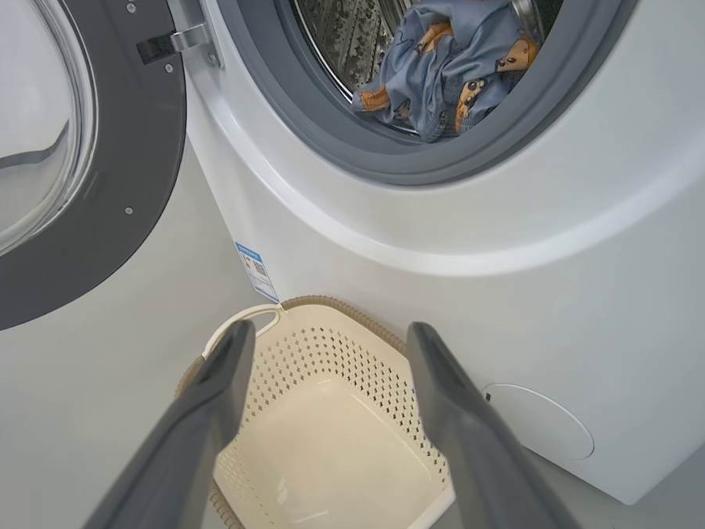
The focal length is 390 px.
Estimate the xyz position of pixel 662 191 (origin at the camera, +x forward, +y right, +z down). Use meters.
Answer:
(0.204, 0.159, -0.038)

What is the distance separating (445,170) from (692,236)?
0.492 ft

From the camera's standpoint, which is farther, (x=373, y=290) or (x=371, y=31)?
(x=371, y=31)

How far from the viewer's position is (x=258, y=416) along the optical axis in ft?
1.63

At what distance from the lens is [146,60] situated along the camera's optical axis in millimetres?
346

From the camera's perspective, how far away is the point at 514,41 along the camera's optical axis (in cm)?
30.1

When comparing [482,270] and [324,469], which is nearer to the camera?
[482,270]

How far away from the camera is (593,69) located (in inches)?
8.01

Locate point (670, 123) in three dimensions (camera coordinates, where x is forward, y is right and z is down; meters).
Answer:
(0.194, 0.156, -0.070)

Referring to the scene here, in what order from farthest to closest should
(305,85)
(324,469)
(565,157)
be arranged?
(324,469), (305,85), (565,157)

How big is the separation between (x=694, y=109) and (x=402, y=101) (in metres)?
0.21

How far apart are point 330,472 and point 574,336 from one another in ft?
1.02

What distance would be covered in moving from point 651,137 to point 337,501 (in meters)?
0.43

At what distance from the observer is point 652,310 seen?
0.778ft

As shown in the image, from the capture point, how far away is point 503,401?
0.39m

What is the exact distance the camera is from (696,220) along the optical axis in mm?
196

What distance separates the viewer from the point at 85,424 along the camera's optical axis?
512 mm
